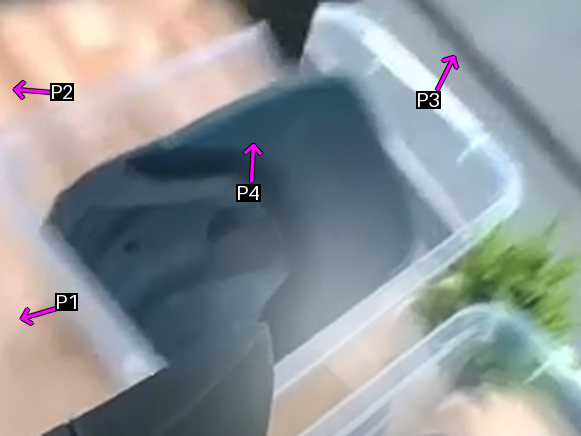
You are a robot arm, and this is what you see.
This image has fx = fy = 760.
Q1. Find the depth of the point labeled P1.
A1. 20.0 in

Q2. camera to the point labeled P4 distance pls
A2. 17.4 in

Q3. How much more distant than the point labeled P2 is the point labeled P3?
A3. 55.2 in

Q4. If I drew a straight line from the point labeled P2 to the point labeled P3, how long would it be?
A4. 62.1 in

